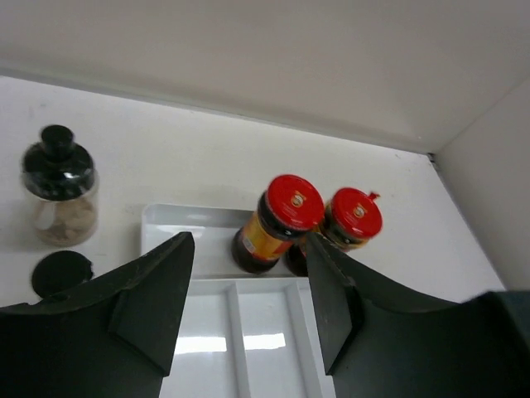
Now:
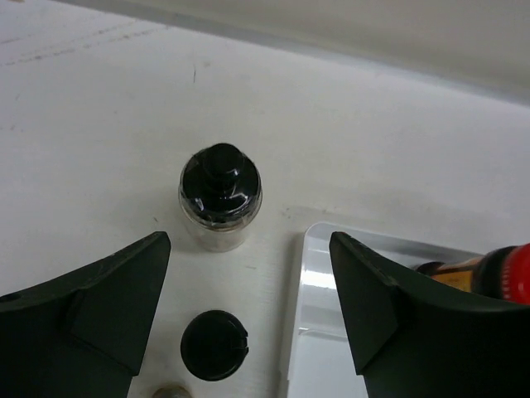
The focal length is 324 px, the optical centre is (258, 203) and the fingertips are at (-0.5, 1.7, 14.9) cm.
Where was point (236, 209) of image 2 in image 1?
[73, 177]
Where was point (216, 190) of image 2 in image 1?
[54, 163]
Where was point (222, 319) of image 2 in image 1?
[69, 256]
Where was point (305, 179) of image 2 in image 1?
[142, 183]
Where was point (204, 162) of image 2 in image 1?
[42, 141]
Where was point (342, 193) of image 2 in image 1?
[173, 190]
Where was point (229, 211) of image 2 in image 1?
[67, 179]
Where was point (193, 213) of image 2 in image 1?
[35, 186]
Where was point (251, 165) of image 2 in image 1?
[85, 150]
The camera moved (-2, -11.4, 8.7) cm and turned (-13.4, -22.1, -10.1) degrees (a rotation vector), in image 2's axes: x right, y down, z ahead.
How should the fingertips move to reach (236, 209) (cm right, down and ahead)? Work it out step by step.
Match in image 1: (73, 177)
Lens distortion: small
Without the rotation = (73, 177) rotated by (13.4, 22.1, 10.1) degrees = (222, 86)
Disparity in y = 86 - 209 = -123 px
Pixels from centre = 86 - 203 = -117 px
Depth = (focal length * move down - pixels from centre * move ahead) / disparity = (324 * (-11.4) - (-117) * 8.7) / (-123) = (-3693.6 - (-1017.9)) / (-123) = -2675.7 / (-123) = 21.8 cm
Right of the camera = (x - centre x) * depth / focal length = (236 - 258) * 21.8 / 324 = -1.5 cm
Down from the camera = (y - centre y) * depth / focal length = (209 - 203) * 21.8 / 324 = 0.4 cm
From the fingertips = (right, down, depth) - fingertips = (-1.5, 0.4, 21.8) - (-0.5, 1.7, 14.9) = (-1.0, -1.3, 6.9) cm
Between the fingers? no
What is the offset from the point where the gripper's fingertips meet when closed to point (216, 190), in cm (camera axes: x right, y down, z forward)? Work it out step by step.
Match in image 1: (54, 163)
Lens distortion: small
Without the rotation = (54, 163) rotated by (13.4, 22.1, 10.1) degrees = (208, 71)
Disparity in y = 71 - 190 = -119 px
Pixels from centre = 71 - 203 = -132 px
Depth = (focal length * move down - pixels from centre * move ahead) / disparity = (324 * (-11.4) - (-132) * 8.7) / (-119) = (-3693.6 - (-1148.4)) / (-119) = -2545.2 / (-119) = 21.4 cm
Right of the camera = (x - centre x) * depth / focal length = (216 - 258) * 21.4 / 324 = -2.8 cm
Down from the camera = (y - centre y) * depth / focal length = (190 - 203) * 21.4 / 324 = -0.9 cm
From the fingertips = (right, down, depth) - fingertips = (-2.8, -0.9, 21.4) - (-0.5, 1.7, 14.9) = (-2.3, -2.6, 6.5) cm
Between the fingers? no
